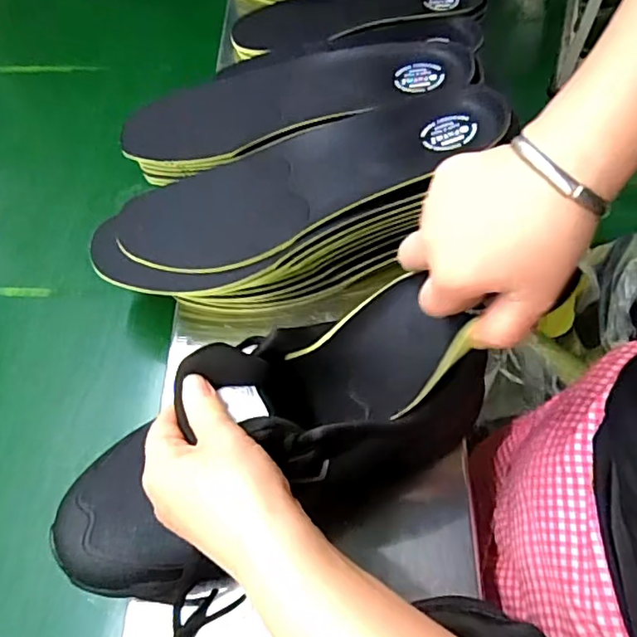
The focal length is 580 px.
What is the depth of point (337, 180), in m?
0.44
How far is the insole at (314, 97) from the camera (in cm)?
51.6
